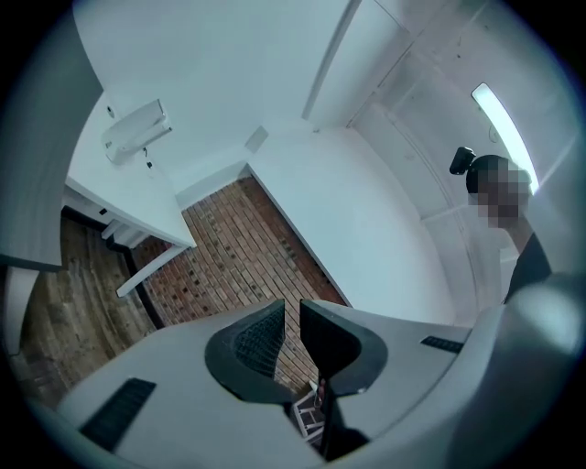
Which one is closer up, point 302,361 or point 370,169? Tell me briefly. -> It's point 302,361.
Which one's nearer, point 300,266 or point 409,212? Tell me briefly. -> point 300,266
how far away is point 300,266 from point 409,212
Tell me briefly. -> About 155.6 centimetres.
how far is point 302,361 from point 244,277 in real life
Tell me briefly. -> Best guess: 85.5 centimetres.
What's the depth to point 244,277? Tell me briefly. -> About 97.9 centimetres from the camera.
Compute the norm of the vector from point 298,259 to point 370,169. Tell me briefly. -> Around 133.4 centimetres, point to point.
